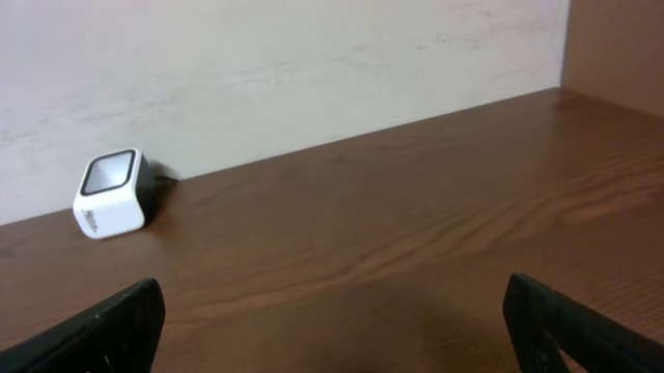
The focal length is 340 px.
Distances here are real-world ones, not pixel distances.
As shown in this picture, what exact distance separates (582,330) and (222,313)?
309 mm

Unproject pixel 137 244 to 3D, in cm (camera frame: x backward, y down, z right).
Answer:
(-45.2, 8.0, -25.9)

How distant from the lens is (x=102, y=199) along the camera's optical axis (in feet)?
1.495

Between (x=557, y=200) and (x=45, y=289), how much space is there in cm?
60.7

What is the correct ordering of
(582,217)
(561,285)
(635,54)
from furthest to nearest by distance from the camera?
(635,54), (582,217), (561,285)

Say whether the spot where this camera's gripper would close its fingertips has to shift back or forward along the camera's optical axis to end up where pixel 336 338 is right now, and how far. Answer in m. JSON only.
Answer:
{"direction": "forward", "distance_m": 0.179}

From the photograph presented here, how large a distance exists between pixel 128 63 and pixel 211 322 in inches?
15.98

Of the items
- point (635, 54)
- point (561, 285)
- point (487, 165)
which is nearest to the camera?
point (561, 285)

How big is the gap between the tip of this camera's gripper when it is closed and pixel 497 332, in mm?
215

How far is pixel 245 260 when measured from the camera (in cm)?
38.0

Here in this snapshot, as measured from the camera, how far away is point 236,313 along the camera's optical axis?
317mm

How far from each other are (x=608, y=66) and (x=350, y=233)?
494mm

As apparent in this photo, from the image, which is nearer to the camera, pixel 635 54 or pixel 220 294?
pixel 220 294

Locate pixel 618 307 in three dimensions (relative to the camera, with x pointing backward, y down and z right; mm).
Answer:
(-248, 91, 216)

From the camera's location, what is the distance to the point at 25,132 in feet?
1.710

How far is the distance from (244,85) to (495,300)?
17.85 inches

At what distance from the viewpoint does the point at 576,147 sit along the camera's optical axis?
1.435 feet

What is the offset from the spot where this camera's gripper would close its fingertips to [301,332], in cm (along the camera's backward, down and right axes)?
(-19.1, 9.0, -2.3)

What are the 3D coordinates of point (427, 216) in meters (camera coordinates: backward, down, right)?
(-0.381, 0.035, 0.112)

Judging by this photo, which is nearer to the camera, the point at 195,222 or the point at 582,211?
the point at 582,211

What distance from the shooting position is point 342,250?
0.361 m

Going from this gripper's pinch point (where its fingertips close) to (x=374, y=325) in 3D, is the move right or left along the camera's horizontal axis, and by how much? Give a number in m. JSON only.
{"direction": "right", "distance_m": 0.037}

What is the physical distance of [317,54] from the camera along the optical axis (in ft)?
1.736

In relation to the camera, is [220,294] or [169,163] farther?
[169,163]

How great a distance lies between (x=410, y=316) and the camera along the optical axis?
0.910 feet

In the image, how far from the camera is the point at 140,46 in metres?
0.487

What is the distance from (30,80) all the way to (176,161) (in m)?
0.226
